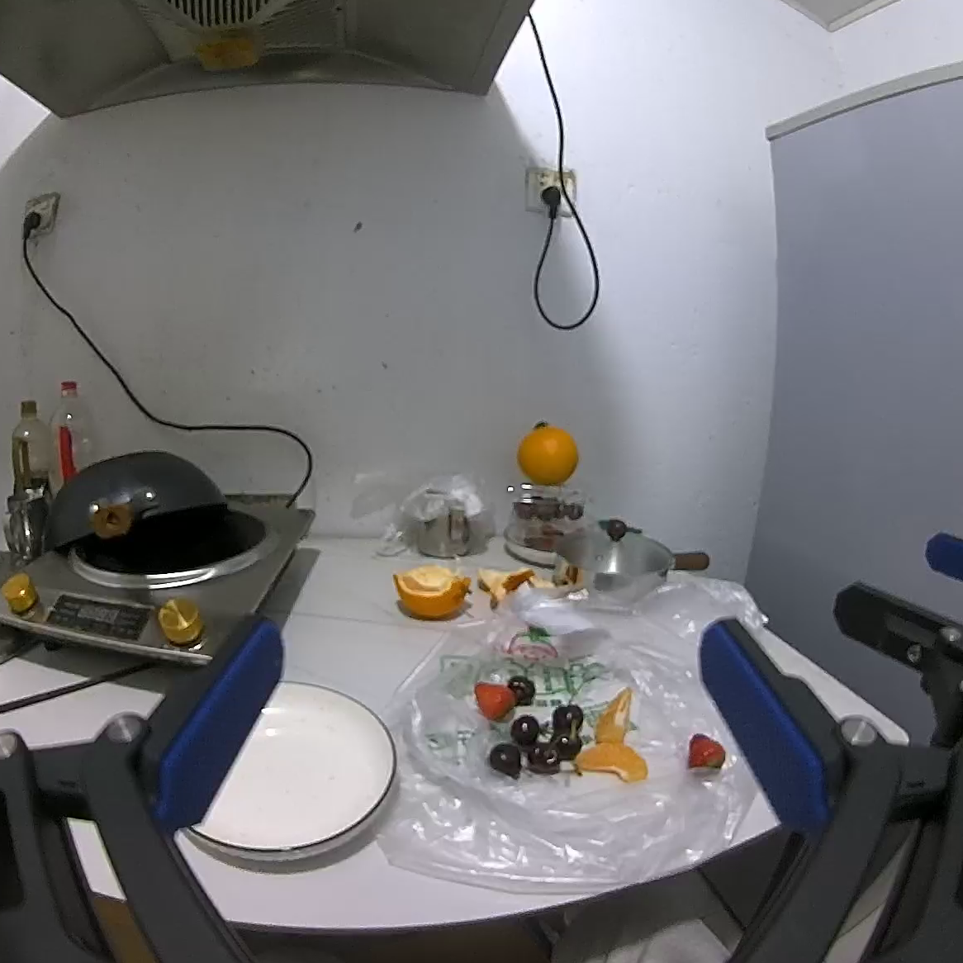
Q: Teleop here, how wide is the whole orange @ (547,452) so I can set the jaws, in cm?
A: 9.3 cm
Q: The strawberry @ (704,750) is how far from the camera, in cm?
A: 33.3 cm
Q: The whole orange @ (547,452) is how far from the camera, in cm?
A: 75.1 cm
